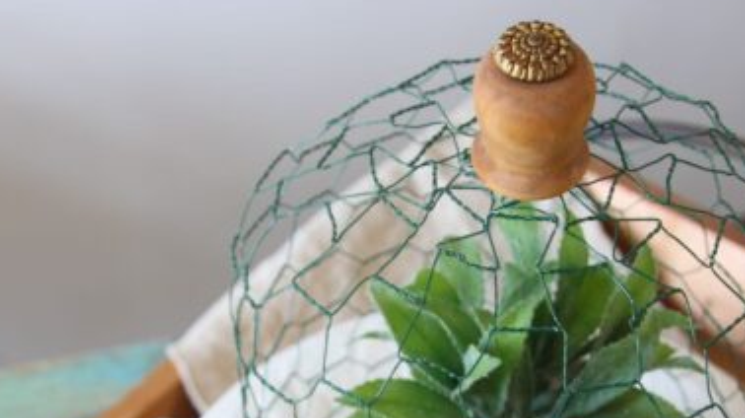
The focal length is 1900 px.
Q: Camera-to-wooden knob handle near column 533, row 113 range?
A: The depth is 49.4 cm.
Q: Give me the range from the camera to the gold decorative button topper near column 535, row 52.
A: Somewhere near 49.4 cm.
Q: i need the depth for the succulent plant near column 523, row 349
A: Roughly 59.2 cm.
